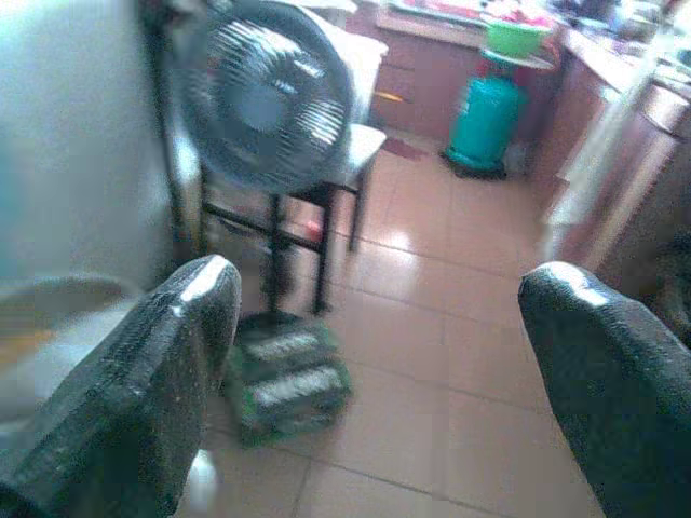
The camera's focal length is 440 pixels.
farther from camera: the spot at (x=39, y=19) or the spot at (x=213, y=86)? The spot at (x=39, y=19).
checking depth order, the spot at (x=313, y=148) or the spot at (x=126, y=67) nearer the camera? The spot at (x=313, y=148).
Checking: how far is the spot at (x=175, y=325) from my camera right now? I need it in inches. Approximately 2.7 inches.
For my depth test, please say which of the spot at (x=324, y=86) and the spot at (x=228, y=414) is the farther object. The spot at (x=228, y=414).
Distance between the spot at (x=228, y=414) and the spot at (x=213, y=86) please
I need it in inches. Approximately 26.2 inches.
